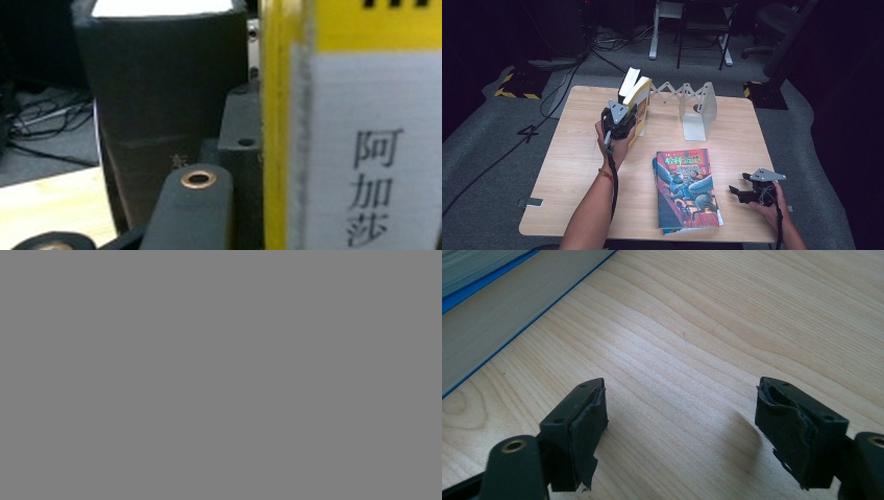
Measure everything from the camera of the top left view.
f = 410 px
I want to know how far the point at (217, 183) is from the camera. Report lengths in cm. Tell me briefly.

In this image, the depth of the point at (217, 183) is roughly 7.7 cm.

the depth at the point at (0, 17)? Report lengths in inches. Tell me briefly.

In camera coordinates, the point at (0, 17) has a depth of 68.0 in.

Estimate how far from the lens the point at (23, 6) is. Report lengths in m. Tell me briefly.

From the viewpoint of this photo, the point at (23, 6) is 1.639 m away.

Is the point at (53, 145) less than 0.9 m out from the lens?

no

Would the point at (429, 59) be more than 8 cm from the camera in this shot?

no

